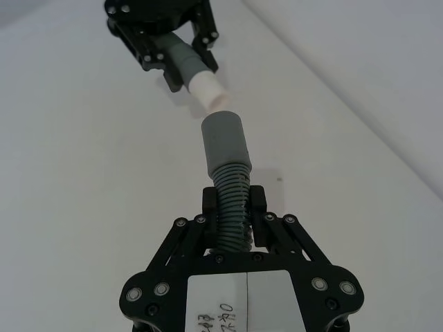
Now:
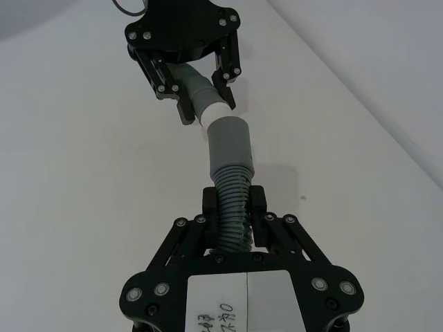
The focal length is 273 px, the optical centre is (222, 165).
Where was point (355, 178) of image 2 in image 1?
[317, 156]
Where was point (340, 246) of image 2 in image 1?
[307, 219]
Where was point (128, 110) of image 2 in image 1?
[92, 107]
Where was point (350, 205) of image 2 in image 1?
[314, 181]
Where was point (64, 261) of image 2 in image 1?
[34, 261]
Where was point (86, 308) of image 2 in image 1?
[60, 304]
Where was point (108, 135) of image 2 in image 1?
[72, 133]
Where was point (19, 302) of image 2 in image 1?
out of view
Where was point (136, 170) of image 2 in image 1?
[103, 165]
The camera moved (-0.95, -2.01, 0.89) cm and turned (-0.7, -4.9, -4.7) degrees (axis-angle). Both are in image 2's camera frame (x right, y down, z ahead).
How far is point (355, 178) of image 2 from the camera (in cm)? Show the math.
In image 1: (317, 156)
Lens distortion: small
Corrected for the turn = (317, 156) rotated by (0.7, 4.9, 4.7) degrees = (345, 161)
Shift in y = 161 - 178 = -17 px
Pixels from centre = 161 - 165 = -4 px
Depth = (focal length * move down - pixels from centre * move ahead) / shift = (273 * (-2.01) - (-4) * 0.89) / (-17) = (-548.73 - (-3.56)) / (-17) = -545.17 / (-17) = 32.1 cm
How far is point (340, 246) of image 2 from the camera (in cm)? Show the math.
In image 1: (307, 219)
Lens distortion: small
Corrected for the turn = (307, 219) rotated by (0.7, 4.9, 4.7) degrees = (328, 225)
Shift in y = 225 - 246 = -21 px
Pixels from centre = 225 - 165 = 60 px
Depth = (focal length * move down - pixels from centre * move ahead) / shift = (273 * (-2.01) - 60 * 0.89) / (-21) = (-548.73 - 53.4) / (-21) = -602.13 / (-21) = 28.7 cm
